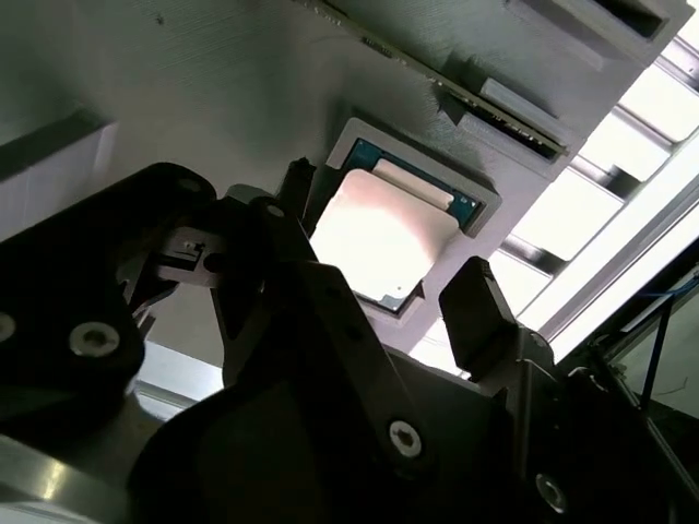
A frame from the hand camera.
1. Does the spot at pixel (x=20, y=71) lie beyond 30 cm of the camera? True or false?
False.
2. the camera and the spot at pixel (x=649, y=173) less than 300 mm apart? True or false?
True.
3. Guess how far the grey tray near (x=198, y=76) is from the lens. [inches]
5.3 in.
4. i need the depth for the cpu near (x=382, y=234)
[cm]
14.7 cm.
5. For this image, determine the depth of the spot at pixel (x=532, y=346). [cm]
11.3 cm.
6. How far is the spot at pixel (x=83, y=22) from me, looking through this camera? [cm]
12.7 cm.
